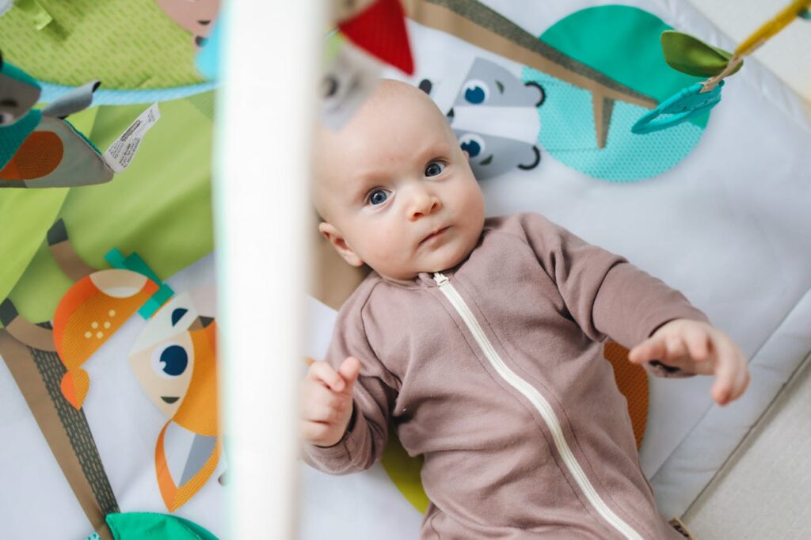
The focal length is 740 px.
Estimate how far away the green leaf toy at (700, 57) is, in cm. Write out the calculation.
Endpoints: (660, 37), (726, 67)
True span ≈ 6.7 cm
Span in the image = sqrt((726 - 660)^2 + (67 - 37)^2) = 72 px
Distance = focal length * true span / span in the image = 740 * 6.7 / 72 = 68.9 cm
